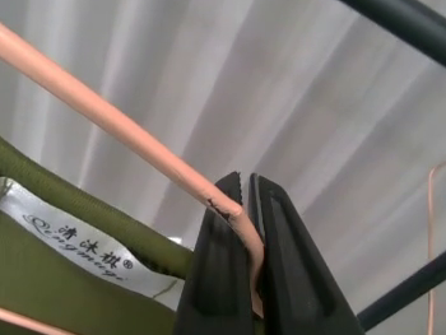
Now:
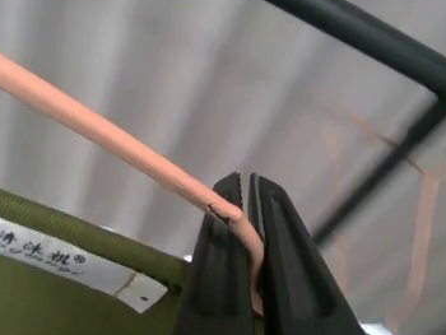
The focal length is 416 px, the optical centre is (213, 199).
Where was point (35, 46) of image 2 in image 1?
[139, 65]
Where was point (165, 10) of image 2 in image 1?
[267, 42]
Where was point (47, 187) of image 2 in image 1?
[128, 198]
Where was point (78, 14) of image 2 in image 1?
[184, 39]
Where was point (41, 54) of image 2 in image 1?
[144, 72]
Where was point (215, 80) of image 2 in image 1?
[308, 114]
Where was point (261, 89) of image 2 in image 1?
[354, 128]
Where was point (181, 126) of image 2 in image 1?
[266, 155]
